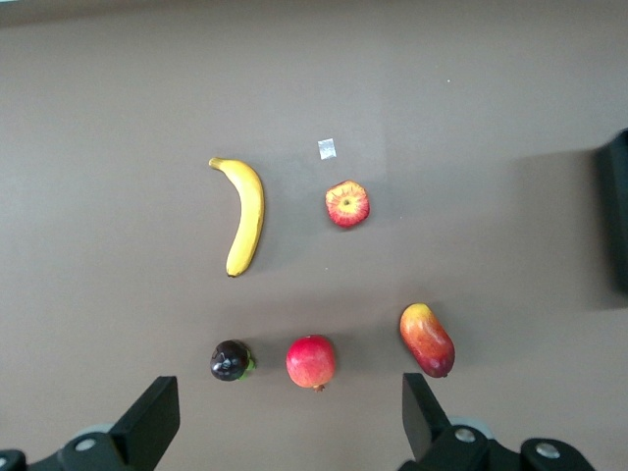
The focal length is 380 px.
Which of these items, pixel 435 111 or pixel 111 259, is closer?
pixel 435 111

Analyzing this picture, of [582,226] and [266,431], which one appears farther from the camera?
[266,431]

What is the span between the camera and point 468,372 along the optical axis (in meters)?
0.622

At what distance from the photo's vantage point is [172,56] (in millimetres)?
602

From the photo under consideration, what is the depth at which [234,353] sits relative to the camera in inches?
23.29

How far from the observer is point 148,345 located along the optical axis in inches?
25.34

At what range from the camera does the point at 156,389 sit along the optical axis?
6.17 inches

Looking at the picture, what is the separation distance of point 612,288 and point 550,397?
202 millimetres

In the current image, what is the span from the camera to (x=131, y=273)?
0.635 m

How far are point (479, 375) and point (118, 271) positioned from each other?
624 mm

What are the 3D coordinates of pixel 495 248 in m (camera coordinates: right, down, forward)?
(0.283, 0.014, 0.603)

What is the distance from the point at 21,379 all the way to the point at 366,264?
632 mm

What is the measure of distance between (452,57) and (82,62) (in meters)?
0.589

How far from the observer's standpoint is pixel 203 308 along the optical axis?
0.634m

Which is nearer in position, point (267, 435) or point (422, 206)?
point (422, 206)

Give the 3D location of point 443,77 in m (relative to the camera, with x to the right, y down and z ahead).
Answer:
(0.195, -0.253, 0.587)

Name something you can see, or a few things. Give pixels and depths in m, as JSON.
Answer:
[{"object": "table", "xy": [289, 412], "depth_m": 0.642}]

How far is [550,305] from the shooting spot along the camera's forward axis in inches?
23.86
